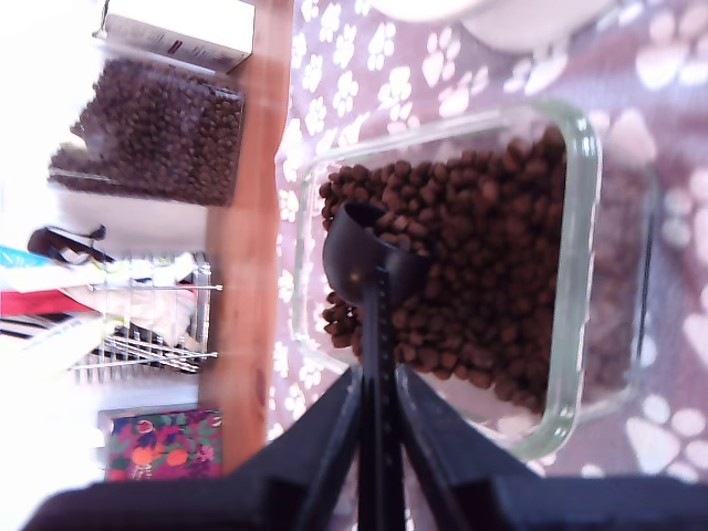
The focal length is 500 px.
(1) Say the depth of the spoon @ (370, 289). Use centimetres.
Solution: 17.4 cm
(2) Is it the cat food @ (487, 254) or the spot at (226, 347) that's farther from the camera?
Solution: the spot at (226, 347)
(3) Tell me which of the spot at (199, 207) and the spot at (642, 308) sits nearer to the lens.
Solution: the spot at (642, 308)
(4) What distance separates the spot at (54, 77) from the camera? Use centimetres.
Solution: 57.4 cm
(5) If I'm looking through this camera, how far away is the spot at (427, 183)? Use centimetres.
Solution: 23.7 cm
